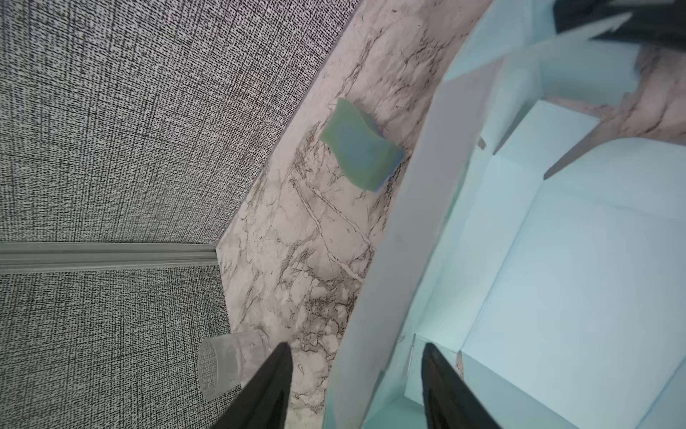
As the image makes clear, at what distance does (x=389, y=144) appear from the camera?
0.252 meters

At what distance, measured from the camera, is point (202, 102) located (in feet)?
1.284

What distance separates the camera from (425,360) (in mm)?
86

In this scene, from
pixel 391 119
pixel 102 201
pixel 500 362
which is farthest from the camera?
pixel 102 201

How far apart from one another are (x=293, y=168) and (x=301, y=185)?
0.130ft

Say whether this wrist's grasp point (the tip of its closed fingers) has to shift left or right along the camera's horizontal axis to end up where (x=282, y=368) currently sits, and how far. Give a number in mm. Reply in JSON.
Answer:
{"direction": "left", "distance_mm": 24}

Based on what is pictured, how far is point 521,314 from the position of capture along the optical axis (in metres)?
0.187

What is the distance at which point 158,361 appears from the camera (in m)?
0.477

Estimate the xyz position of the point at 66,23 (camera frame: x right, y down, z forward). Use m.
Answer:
(-0.324, -0.208, 0.272)

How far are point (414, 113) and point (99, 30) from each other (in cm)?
38.6

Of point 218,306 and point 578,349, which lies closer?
point 578,349

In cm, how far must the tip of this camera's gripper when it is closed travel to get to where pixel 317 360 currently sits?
28.6

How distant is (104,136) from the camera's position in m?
0.366

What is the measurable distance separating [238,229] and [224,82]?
275 millimetres

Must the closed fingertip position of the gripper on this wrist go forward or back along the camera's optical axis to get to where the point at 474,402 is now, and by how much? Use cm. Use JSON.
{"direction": "back", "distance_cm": 2.8}

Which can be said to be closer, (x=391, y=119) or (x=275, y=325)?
(x=391, y=119)

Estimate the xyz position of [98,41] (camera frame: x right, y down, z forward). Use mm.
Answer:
(-310, -203, 292)

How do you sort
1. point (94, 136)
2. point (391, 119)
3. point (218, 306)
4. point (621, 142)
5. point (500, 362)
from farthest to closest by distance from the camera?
point (218, 306), point (94, 136), point (391, 119), point (500, 362), point (621, 142)

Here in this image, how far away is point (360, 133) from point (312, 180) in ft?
0.424

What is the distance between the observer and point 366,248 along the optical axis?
30.0cm

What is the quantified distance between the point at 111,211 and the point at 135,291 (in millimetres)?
172

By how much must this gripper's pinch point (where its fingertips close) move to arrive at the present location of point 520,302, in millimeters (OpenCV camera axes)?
(131, 9, 93)

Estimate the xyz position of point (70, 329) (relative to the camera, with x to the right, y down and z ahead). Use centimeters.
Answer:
(-50.9, 18.1, 43.0)

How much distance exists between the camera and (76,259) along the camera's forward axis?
0.469 m

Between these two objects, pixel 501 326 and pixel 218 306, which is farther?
pixel 218 306

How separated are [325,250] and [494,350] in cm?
22.4

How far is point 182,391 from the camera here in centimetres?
47.4
